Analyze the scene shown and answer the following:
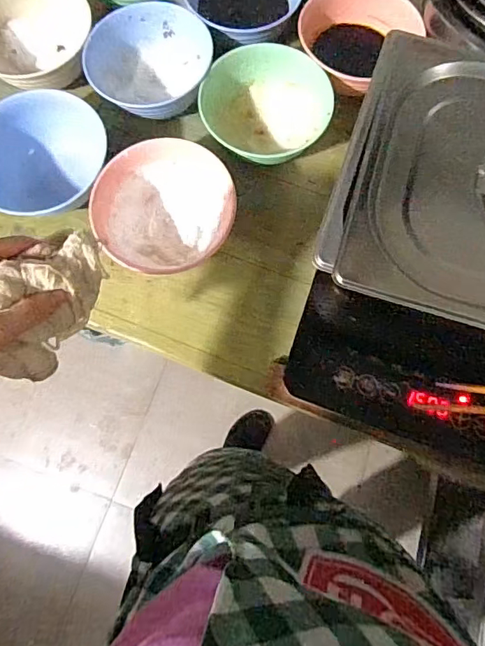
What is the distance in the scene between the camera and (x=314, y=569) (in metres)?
0.353

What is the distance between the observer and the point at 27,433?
4.258ft

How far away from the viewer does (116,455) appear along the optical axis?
1319mm

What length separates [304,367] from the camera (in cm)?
52.4

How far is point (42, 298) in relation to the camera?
357mm

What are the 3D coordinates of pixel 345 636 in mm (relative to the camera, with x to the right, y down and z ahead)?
(49, 141, 259)

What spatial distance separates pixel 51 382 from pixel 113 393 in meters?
0.159

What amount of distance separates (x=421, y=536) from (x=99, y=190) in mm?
989

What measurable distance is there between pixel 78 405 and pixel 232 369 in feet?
2.825

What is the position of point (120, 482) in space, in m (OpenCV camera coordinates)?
(-0.301, 0.368, 1.310)

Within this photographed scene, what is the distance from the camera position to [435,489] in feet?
3.702

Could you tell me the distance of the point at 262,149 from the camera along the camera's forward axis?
58.1cm

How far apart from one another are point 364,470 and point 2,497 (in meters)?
0.872

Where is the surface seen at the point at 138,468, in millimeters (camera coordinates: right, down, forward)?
(-259, 337, 1315)

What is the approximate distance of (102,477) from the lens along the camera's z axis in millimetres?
1311

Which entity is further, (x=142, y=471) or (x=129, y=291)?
(x=142, y=471)

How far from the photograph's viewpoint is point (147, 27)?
583 millimetres

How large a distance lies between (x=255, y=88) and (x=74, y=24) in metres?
0.251

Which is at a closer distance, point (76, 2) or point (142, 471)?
point (76, 2)

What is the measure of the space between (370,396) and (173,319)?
0.247 m
